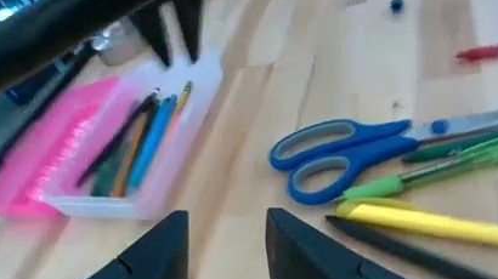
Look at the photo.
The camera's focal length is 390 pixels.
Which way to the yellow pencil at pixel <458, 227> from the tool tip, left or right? right
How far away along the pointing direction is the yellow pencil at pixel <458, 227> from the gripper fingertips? 0.088 m
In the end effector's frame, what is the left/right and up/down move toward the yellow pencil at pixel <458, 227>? right: 0.132 m; down: 0.050 m
